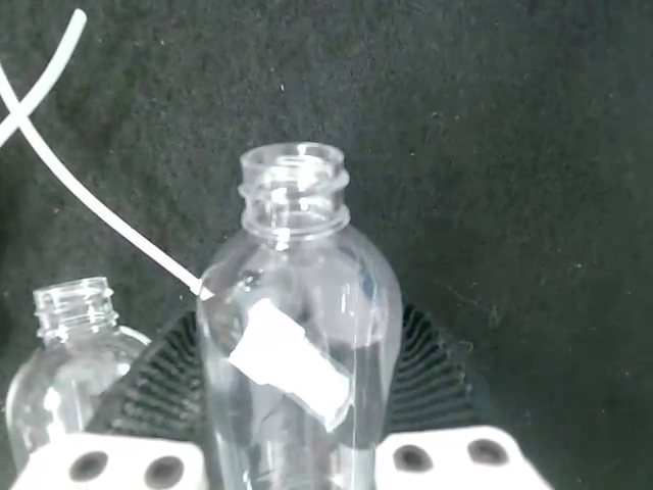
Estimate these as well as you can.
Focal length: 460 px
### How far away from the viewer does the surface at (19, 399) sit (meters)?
0.123 meters

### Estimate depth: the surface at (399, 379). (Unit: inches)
3.9 inches

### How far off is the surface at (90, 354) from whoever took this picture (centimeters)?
12.6 centimeters

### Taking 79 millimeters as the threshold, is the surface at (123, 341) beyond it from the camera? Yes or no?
Yes

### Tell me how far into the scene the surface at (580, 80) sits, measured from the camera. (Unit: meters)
0.144 meters

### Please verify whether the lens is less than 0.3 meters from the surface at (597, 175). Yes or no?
Yes

